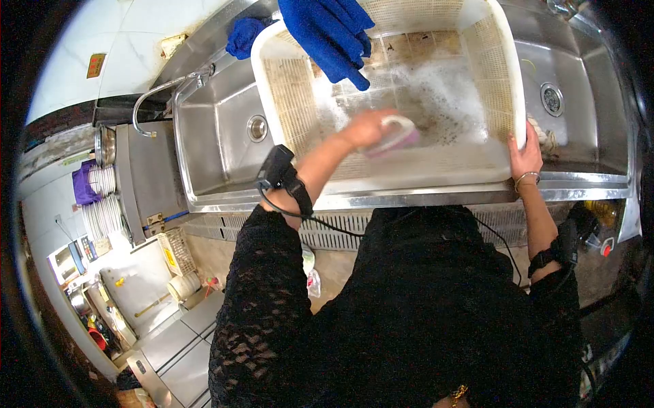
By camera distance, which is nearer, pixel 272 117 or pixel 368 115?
pixel 368 115

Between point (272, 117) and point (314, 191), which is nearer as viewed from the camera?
point (314, 191)

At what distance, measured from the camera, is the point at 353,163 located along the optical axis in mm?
522

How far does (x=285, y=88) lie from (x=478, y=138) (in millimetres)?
507

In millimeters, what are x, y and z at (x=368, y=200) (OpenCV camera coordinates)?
(66, -3, 464)

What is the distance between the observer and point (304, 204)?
0.313 meters

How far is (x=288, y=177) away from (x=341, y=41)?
0.209 m

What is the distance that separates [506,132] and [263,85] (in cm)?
55.4

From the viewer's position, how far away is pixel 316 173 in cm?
32.4

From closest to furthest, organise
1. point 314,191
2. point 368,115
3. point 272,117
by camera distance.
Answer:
point 314,191 → point 368,115 → point 272,117

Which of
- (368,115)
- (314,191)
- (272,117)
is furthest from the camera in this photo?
(272,117)

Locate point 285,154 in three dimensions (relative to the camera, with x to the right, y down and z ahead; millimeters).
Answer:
(-78, -70, 297)

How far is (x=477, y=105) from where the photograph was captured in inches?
15.83

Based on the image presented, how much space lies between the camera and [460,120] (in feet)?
1.418

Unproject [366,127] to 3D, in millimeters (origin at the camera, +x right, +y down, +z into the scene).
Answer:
(52, -139, 372)

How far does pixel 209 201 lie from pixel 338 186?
613mm

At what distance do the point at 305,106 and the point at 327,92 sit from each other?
0.079 metres

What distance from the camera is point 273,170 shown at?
28.5 cm

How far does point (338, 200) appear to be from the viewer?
49.2 centimetres

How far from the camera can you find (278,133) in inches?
18.23

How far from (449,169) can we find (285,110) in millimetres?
410

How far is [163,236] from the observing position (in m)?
2.466
